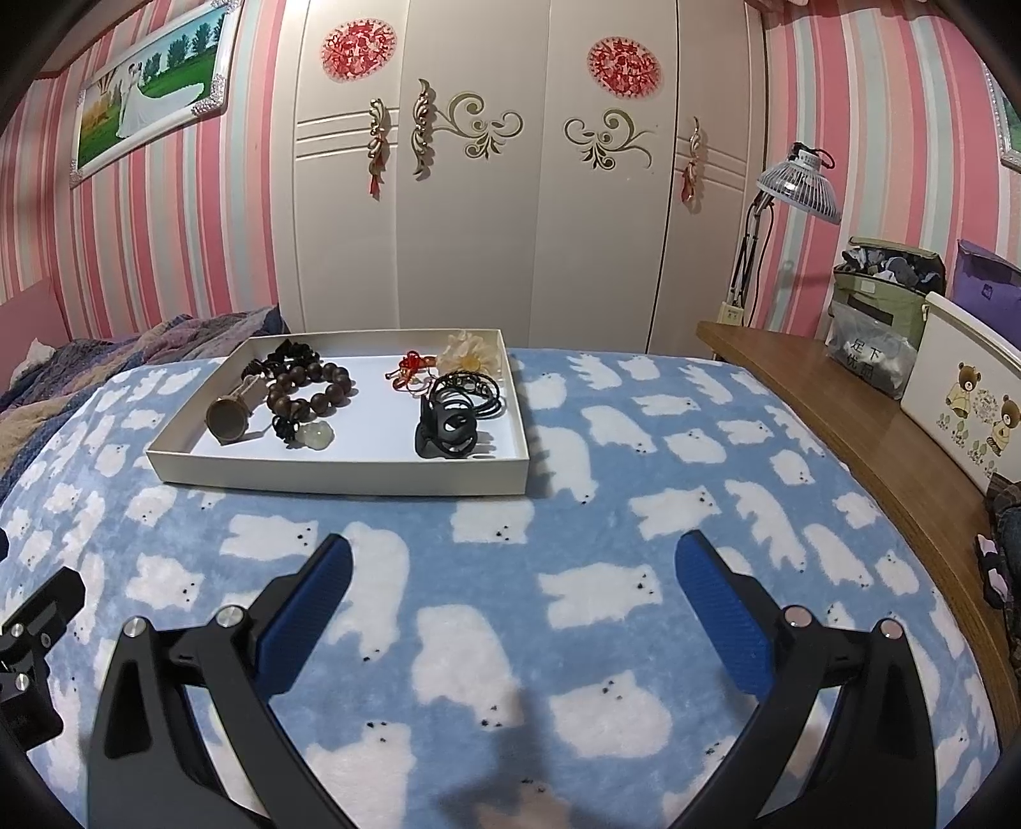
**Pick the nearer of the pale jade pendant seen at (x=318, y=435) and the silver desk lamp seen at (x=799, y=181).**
pale jade pendant

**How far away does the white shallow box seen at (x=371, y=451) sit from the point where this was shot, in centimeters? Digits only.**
31.0

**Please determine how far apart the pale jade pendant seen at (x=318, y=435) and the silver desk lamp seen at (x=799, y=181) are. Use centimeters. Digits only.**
86.9

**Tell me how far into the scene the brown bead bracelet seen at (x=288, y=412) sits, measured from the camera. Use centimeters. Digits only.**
33.0

